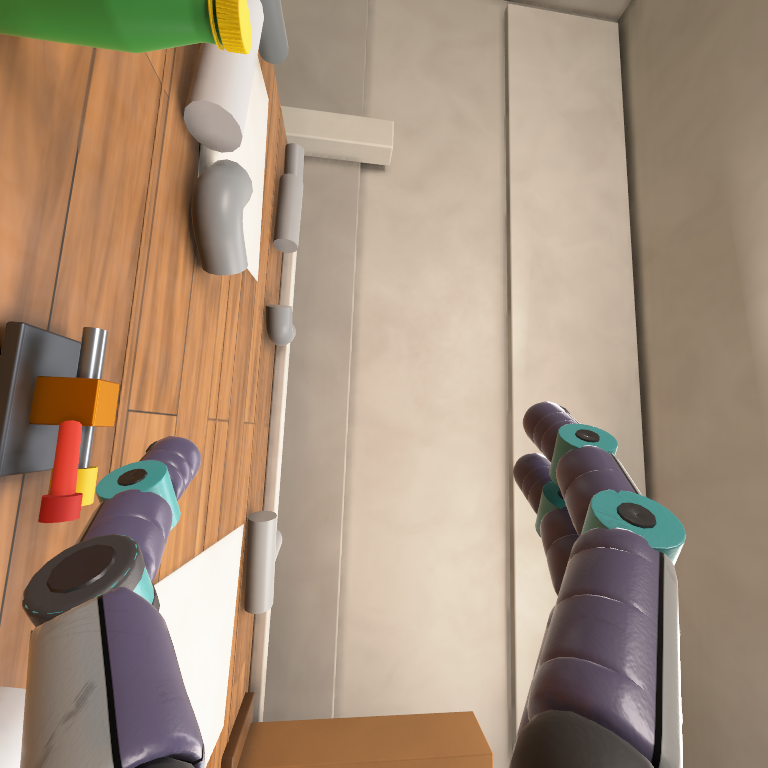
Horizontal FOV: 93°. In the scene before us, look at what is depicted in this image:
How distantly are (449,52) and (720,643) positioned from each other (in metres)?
3.143

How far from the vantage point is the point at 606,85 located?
2.112 metres

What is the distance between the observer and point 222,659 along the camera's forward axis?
0.908 metres

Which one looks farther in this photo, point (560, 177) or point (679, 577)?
point (560, 177)

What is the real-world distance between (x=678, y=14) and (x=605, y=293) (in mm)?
1394

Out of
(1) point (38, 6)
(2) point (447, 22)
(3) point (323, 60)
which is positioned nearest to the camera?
(1) point (38, 6)

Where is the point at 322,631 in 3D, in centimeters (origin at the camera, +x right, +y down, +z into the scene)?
(-26.3, 105.7, 155.4)

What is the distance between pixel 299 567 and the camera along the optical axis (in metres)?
1.576

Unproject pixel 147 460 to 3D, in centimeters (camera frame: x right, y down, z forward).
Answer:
(-6.4, 2.1, 9.9)

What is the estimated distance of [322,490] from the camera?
64.13 inches

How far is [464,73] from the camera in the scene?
6.748 ft

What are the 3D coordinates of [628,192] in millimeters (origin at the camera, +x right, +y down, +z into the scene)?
(1397, -1094, 2078)

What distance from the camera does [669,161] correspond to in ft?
5.966

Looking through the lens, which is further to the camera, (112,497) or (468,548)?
(468,548)

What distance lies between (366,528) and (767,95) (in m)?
2.375

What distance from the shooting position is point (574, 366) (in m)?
1.857

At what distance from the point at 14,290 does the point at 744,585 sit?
2.174m

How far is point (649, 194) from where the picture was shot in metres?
1.930

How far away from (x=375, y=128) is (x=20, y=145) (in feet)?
5.950

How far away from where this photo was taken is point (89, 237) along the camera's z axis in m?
0.375

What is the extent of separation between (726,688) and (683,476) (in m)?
0.811

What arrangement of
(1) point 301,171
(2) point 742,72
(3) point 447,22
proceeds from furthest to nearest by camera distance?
(3) point 447,22, (2) point 742,72, (1) point 301,171

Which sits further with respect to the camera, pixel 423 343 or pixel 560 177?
pixel 560 177
